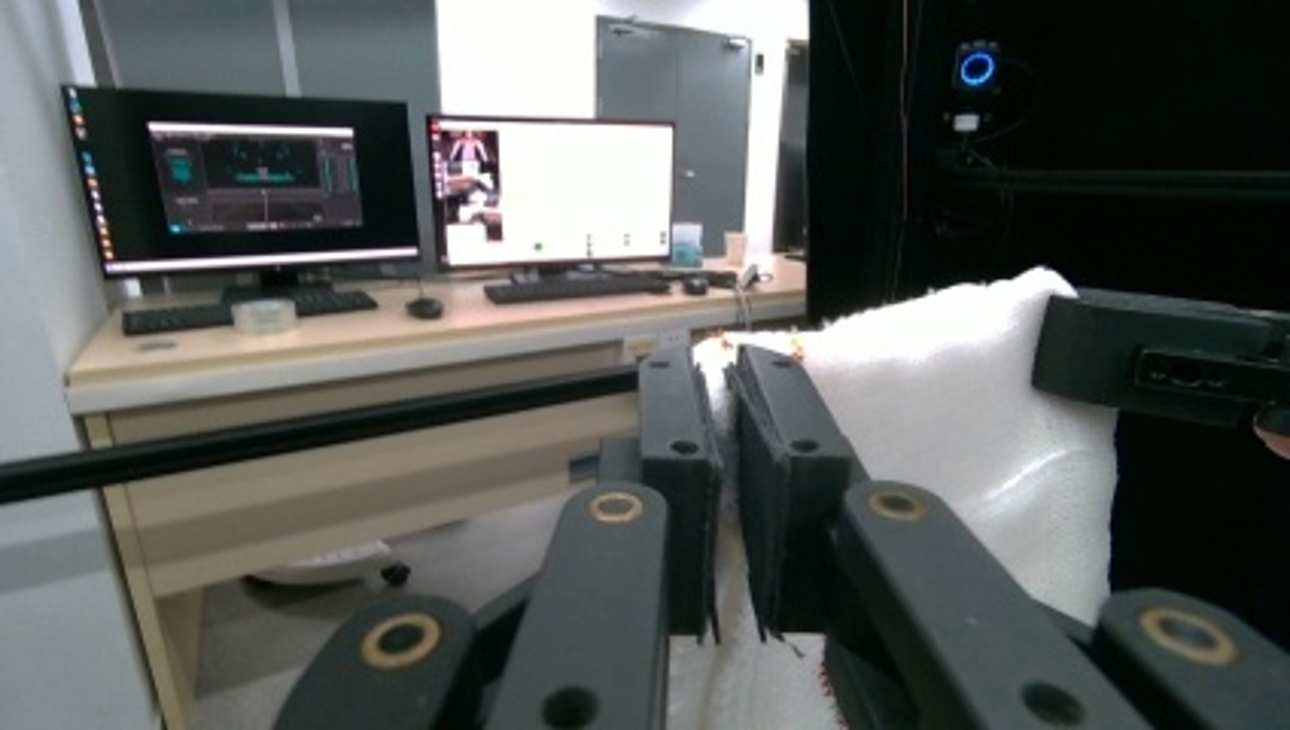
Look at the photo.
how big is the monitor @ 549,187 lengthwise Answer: 0.59 m
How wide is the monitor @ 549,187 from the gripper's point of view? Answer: 0.35 m
